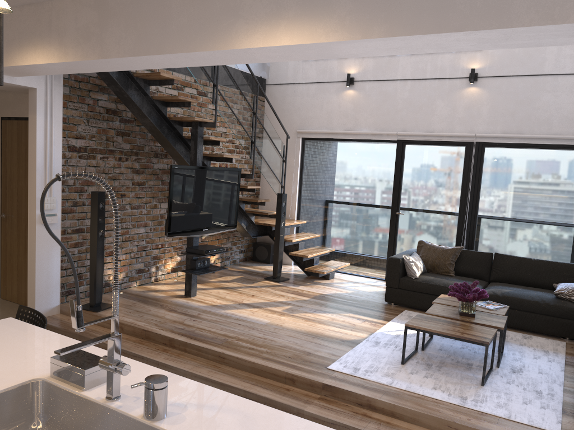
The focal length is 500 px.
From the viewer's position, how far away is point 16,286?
5728 millimetres

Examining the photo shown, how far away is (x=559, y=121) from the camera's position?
599 cm

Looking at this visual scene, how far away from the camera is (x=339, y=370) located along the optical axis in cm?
391

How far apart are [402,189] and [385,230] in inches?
25.2

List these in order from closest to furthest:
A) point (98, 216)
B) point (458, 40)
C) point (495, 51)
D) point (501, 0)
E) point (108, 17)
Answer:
point (501, 0) < point (458, 40) < point (108, 17) < point (98, 216) < point (495, 51)

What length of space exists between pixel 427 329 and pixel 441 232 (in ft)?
10.3

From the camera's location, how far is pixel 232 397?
6.06 ft

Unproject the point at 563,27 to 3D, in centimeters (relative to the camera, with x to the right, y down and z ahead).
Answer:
(116, -82, 208)

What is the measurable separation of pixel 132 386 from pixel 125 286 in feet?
14.9

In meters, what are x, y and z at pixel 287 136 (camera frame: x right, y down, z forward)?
(0.01, -1.18, 6.81)

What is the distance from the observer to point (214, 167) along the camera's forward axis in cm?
558

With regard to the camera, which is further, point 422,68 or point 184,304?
point 422,68

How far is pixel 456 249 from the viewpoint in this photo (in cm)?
615

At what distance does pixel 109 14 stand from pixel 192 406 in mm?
2720

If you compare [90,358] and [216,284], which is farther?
[216,284]

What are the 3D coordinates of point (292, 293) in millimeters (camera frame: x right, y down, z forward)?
(74, 885, 6238)

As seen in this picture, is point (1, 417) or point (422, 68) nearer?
point (1, 417)

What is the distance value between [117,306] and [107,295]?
4164mm

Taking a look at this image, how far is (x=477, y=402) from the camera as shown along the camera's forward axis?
349cm

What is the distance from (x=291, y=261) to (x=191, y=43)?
532 centimetres

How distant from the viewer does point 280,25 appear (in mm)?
2687

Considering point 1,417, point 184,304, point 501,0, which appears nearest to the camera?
point 1,417

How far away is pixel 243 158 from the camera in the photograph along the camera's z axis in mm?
7712
